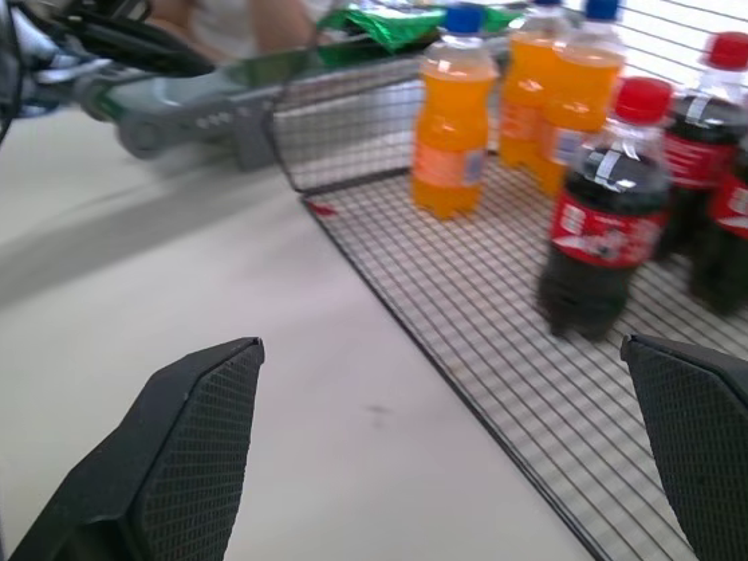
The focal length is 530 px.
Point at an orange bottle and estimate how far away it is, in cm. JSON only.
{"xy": [460, 70], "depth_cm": 37.9}
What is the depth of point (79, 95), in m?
0.466
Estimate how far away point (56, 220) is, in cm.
43.4
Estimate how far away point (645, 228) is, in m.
0.292
